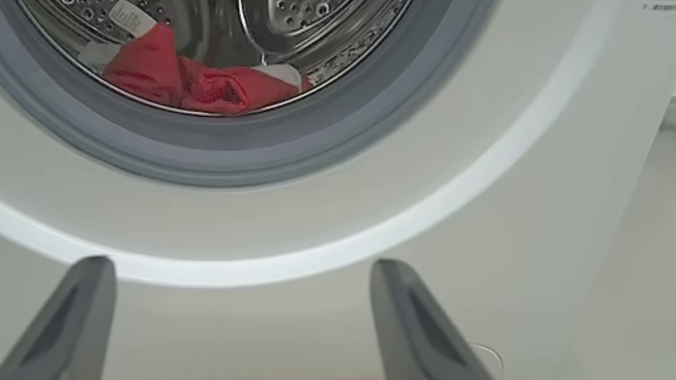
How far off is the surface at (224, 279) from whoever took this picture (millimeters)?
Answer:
440 mm
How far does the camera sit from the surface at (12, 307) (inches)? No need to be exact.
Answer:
16 in
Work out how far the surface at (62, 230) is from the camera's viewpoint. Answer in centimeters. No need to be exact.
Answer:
40 cm
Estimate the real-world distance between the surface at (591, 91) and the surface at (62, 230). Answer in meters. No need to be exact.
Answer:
0.34 m
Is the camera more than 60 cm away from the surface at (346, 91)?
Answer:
no
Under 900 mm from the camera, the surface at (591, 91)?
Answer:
yes
